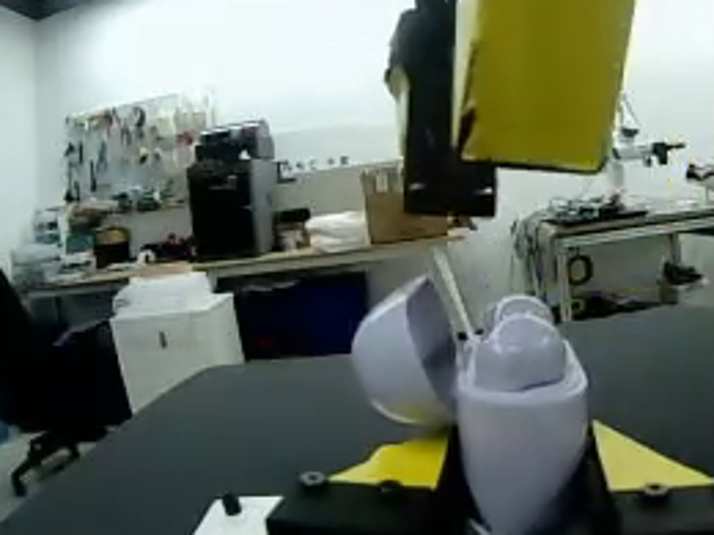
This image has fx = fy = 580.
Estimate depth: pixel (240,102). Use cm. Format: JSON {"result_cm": 322.6}
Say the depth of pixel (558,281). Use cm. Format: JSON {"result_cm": 228.8}
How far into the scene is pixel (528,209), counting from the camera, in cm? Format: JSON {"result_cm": 293.7}
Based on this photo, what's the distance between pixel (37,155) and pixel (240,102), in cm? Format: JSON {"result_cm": 165.9}
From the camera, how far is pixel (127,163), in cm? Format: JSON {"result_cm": 340.2}
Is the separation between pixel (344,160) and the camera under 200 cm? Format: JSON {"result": false}
